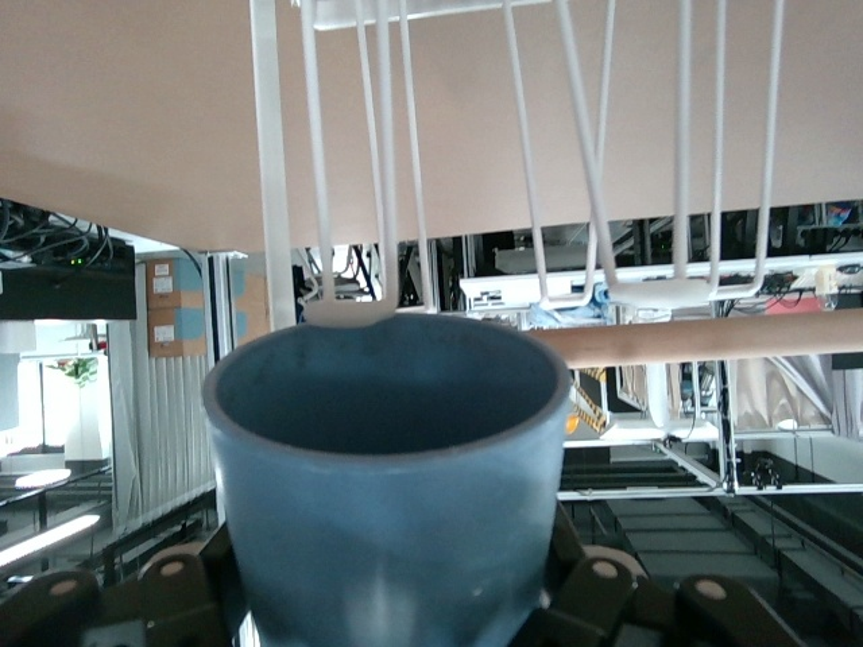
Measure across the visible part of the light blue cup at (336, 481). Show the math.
Actual size ≈ 6.4 cm
Opposite edges: (217, 481), (558, 481)
Apparent size = 558 − 217 = 341 px
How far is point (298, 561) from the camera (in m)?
0.086
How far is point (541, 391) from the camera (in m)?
0.115
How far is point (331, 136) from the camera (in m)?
0.417
